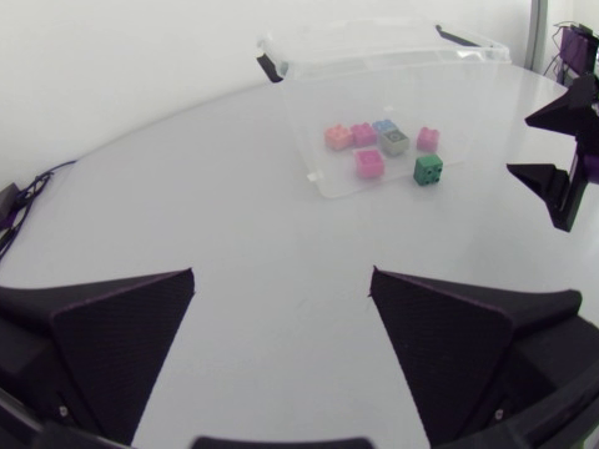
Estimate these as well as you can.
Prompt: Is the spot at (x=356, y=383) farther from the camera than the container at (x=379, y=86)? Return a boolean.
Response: false

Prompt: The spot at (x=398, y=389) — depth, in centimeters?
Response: approx. 19.5 centimeters

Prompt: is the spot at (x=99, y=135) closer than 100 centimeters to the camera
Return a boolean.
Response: true

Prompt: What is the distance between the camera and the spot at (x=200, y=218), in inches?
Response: approx. 13.6 inches

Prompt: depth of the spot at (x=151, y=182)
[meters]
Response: approx. 0.414 meters

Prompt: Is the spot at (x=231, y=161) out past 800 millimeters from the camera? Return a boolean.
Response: false

